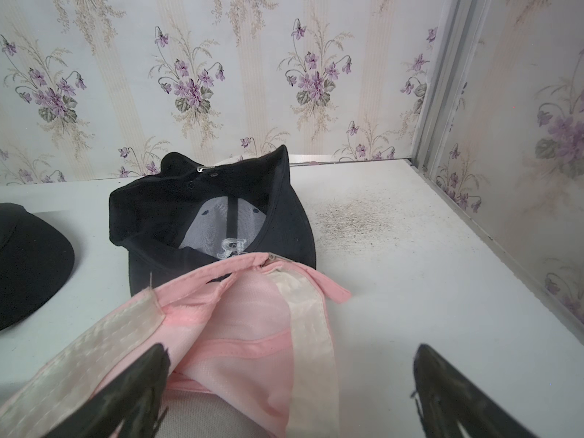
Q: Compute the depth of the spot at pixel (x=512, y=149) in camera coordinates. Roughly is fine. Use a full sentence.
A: The range from the camera to the spot at pixel (x=512, y=149) is 34 cm.
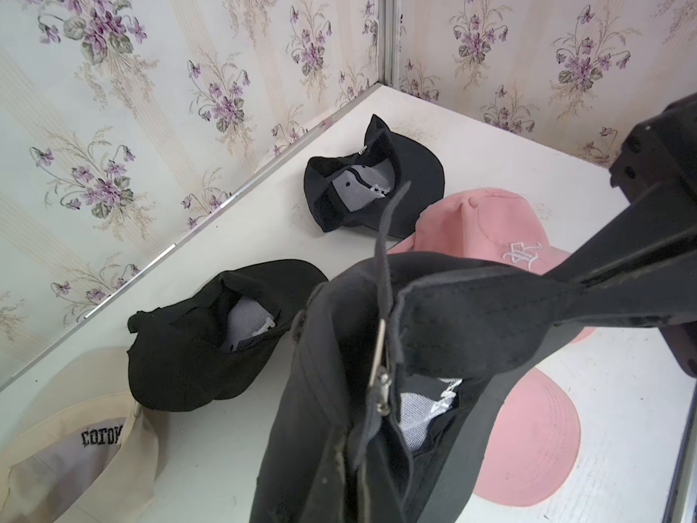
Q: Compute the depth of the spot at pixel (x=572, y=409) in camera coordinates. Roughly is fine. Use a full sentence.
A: The range from the camera to the spot at pixel (x=572, y=409) is 35 cm.
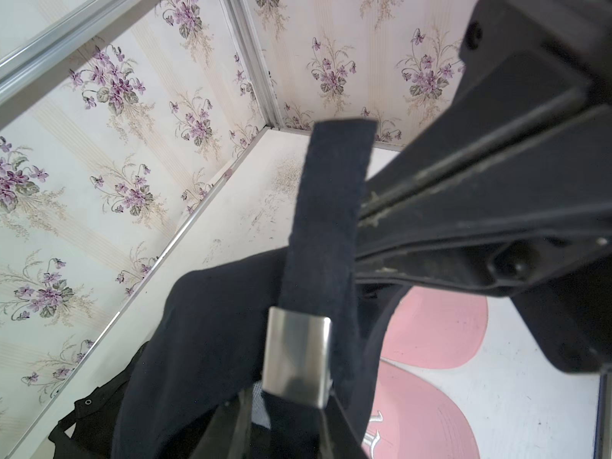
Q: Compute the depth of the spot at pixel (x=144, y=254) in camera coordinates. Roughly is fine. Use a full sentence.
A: The range from the camera to the spot at pixel (x=144, y=254) is 57 cm.
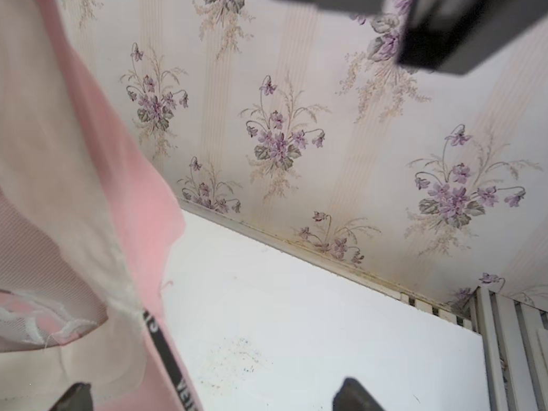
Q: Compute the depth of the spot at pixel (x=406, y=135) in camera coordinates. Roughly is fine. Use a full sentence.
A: The range from the camera to the spot at pixel (x=406, y=135) is 47 cm.
